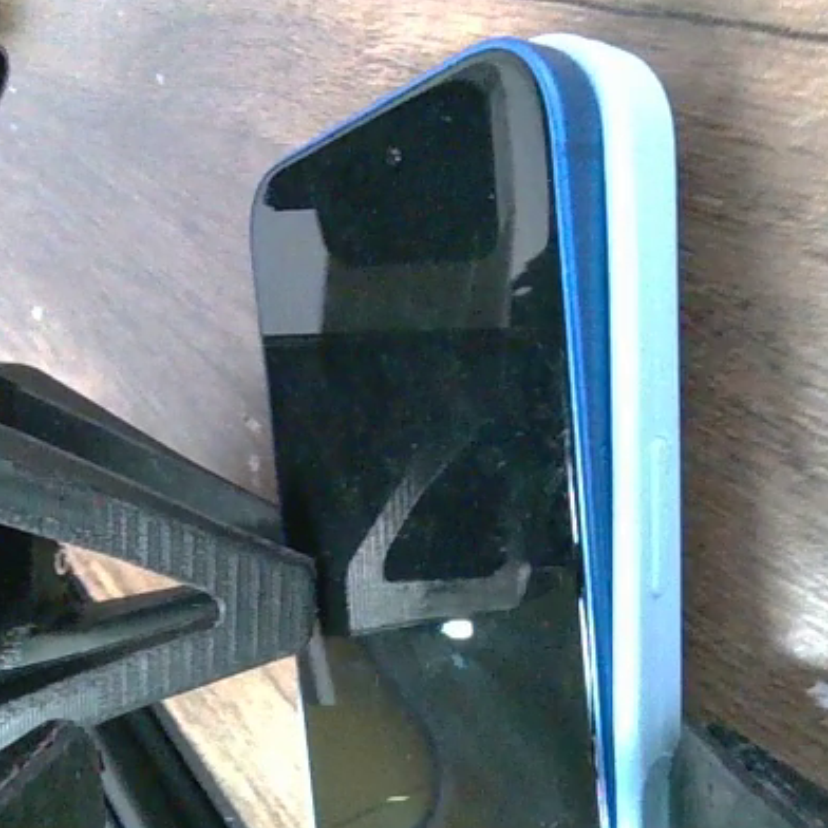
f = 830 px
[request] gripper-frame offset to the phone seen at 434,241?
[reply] right by 0.6 centimeters, up by 5.4 centimeters, forward by 3.5 centimeters
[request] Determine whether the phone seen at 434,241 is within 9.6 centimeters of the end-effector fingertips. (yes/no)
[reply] yes
